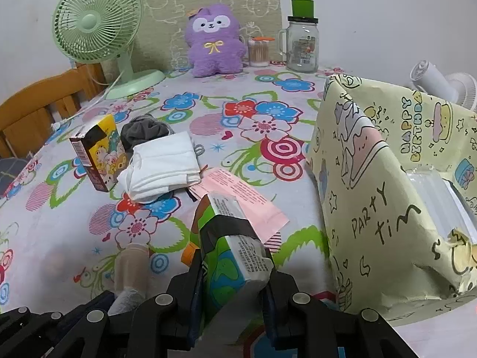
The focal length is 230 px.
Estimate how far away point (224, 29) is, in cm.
43.0
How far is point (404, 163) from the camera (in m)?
0.176
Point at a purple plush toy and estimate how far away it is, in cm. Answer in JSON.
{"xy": [211, 36], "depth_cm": 43.0}
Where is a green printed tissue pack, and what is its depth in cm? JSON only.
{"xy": [238, 266], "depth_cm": 8.6}
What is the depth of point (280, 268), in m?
0.152
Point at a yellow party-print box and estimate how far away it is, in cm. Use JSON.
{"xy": [96, 142], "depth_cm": 19.5}
